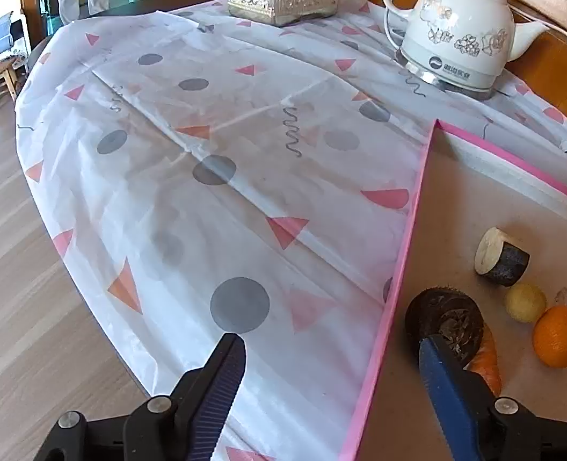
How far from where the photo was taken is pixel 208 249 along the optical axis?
185 mm

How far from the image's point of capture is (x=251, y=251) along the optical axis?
18.6 centimetres

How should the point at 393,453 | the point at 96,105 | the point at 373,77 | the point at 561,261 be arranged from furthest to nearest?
the point at 373,77 > the point at 96,105 > the point at 561,261 > the point at 393,453

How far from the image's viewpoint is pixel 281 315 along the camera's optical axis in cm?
16.4

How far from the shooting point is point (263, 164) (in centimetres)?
23.2

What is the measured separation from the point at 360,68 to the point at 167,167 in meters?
0.265

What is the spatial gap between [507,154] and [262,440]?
11.51 inches

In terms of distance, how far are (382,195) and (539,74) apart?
427 millimetres

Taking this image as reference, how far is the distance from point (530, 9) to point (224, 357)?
60.1 cm

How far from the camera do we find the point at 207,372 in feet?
0.292

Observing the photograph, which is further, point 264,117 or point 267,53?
point 267,53

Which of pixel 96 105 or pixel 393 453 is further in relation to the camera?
pixel 96 105

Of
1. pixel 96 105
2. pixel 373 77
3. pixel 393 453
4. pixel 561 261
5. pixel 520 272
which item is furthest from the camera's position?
pixel 373 77

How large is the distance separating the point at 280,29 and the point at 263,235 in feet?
1.204

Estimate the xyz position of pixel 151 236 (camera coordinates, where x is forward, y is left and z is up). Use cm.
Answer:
(19.0, 8.1, -0.3)

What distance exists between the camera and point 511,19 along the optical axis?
291mm

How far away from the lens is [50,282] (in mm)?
199

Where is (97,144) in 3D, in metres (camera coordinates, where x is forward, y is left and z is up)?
(0.238, 0.156, 0.072)

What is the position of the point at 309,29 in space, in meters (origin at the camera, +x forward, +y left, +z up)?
(0.442, -0.028, 0.311)

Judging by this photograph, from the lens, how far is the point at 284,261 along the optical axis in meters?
0.183

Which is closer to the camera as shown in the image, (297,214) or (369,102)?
(297,214)

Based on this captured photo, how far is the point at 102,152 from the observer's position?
23.2 centimetres
